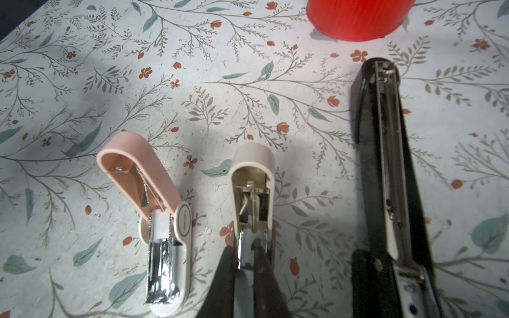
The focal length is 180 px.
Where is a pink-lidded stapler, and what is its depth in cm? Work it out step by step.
Location: (128, 160)
Endpoints: (125, 131), (182, 303)
Span in the image = √((182 - 125)² + (303 - 131)²) = 181 px
True span ≈ 10.7 cm
Distance from the camera = focal length × true span / span in the image = 180 × 10.7 / 181 = 10.6 cm
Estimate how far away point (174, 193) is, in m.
0.122
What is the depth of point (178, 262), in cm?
12.3
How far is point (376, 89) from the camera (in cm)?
13.1
